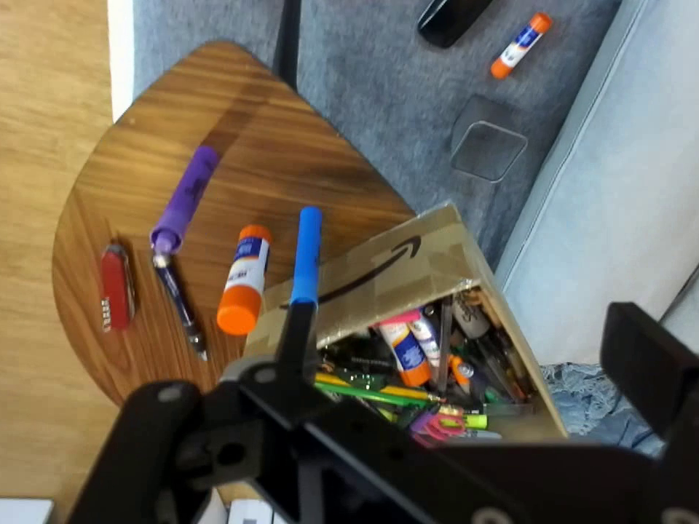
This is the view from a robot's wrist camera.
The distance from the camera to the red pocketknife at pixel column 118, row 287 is 17.8 in.
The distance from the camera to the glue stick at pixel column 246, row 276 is 14.6 in.
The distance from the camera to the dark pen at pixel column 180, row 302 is 18.7 in.
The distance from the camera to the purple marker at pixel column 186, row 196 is 13.5 in.
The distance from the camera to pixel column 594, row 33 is 30.1 in.
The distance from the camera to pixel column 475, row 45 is 30.6 in.
